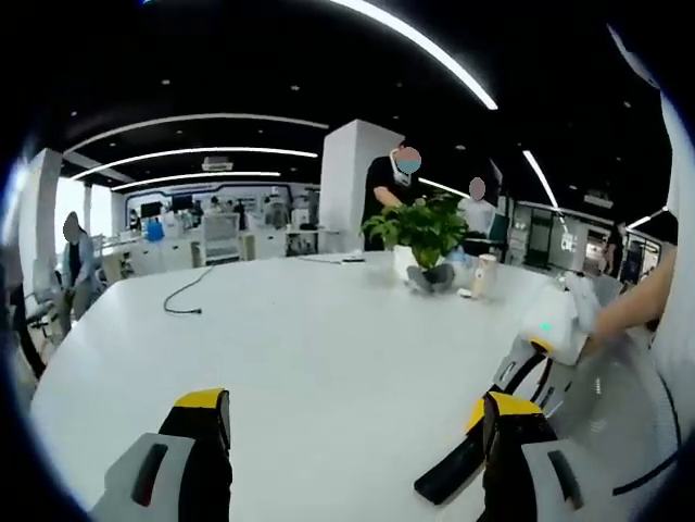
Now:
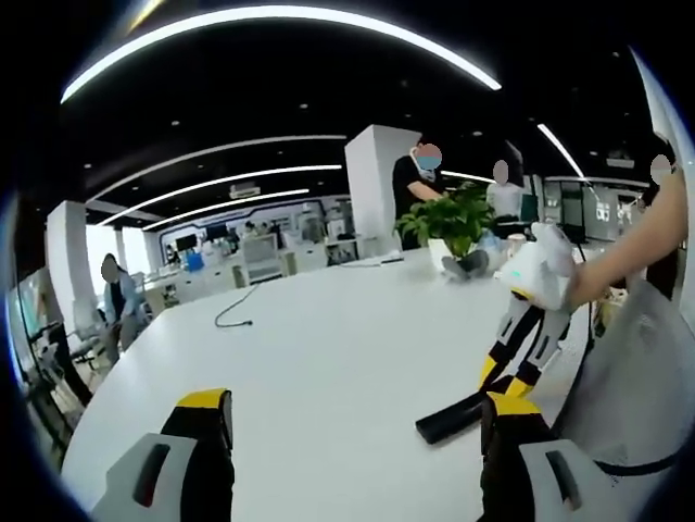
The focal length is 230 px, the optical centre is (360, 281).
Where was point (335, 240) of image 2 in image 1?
[297, 229]
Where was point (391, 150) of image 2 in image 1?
[370, 148]
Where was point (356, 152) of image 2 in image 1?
[335, 144]
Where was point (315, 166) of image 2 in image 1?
[291, 151]
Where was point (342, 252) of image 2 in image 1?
[302, 242]
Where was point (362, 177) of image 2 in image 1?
[335, 170]
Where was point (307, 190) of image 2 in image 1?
[279, 174]
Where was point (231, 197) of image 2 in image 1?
[203, 168]
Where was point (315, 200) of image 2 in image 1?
[284, 185]
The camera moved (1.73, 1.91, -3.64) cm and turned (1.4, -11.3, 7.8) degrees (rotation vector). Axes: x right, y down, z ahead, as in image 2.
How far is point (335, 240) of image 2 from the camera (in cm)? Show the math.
Match in image 1: (297, 229)
Lens distortion: small
Corrected for the turn = (297, 229) rotated by (-1.4, 11.3, -7.8) degrees = (338, 242)
Parallax in x = 338 - 335 = 3 px, too small to triangulate
Depth: about 327.3 cm
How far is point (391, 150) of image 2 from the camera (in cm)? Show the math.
Match in image 1: (370, 148)
Lens distortion: too large to triangulate
Depth: about 308.5 cm
